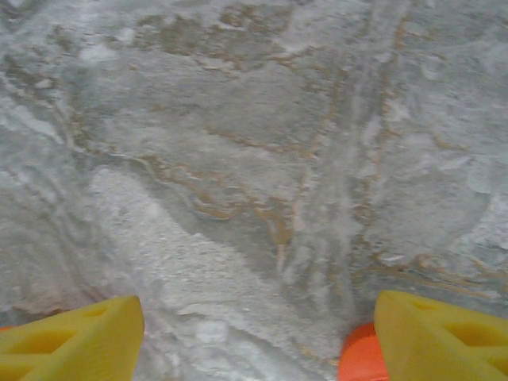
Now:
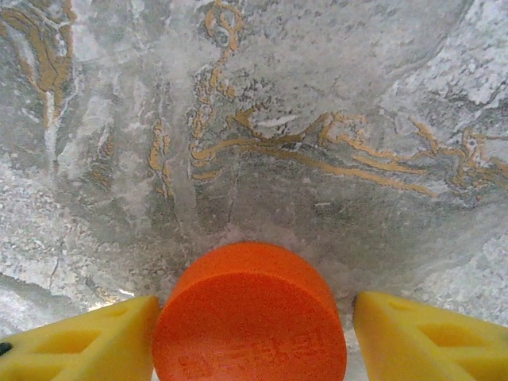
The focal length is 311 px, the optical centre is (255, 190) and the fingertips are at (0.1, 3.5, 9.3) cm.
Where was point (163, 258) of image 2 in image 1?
[335, 328]
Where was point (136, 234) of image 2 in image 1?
[320, 314]
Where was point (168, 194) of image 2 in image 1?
[338, 294]
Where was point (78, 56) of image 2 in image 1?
[295, 229]
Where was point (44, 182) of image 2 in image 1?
[275, 286]
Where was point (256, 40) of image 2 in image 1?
[381, 221]
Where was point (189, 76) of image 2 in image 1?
[348, 237]
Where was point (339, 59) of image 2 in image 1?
[423, 229]
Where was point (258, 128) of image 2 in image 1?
[384, 261]
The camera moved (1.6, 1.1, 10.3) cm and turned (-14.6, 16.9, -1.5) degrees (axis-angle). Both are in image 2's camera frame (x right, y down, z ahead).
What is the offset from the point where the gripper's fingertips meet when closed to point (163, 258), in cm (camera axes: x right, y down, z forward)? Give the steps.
Same point in image 1: (335, 328)
Lens distortion: small
With the camera's turn undone = (335, 328) rotated by (14.6, -16.9, 1.5) degrees = (237, 239)
Parallax in x = 237 - 163 = 74 px
Pixels from centre = 237 - 255 = -18 px
Depth = (focal length * move right - pixels from centre * move ahead) / parallax = (311 * 1.6 - (-18) * 10.3) / 74 = (497.6 - (-185.4)) / 74 = 683 / 74 = 9.2 cm
Right of the camera = (x - centre x) * depth / focal length = (163 - 255) * 9.2 / 311 = -2.7 cm
Down from the camera = (y - centre y) * depth / focal length = (258 - 190) * 9.2 / 311 = 2.0 cm
Offset = (right, down, depth) - fingertips = (-2.7, 2.0, 9.2) - (0.1, 3.5, 9.3) = (-2.8, -1.5, -0.1) cm
Between the fingers? maybe
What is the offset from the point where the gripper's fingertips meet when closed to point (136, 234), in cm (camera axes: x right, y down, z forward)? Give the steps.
Same point in image 1: (320, 314)
Lens distortion: small
With the camera's turn undone = (320, 314) rotated by (14.6, -16.9, 1.5) degrees = (224, 228)
Parallax in x = 224 - 136 = 88 px
Pixels from centre = 224 - 255 = -31 px
Depth = (focal length * move right - pixels from centre * move ahead) / parallax = (311 * 1.6 - (-31) * 10.3) / 88 = (497.6 - (-319.3)) / 88 = 816.9 / 88 = 9.3 cm
Right of the camera = (x - centre x) * depth / focal length = (136 - 255) * 9.3 / 311 = -3.6 cm
Down from the camera = (y - centre y) * depth / focal length = (234 - 190) * 9.3 / 311 = 1.3 cm
Offset = (right, down, depth) - fingertips = (-3.6, 1.3, 9.3) - (0.1, 3.5, 9.3) = (-3.7, -2.2, 0.0) cm
Between the fingers? no
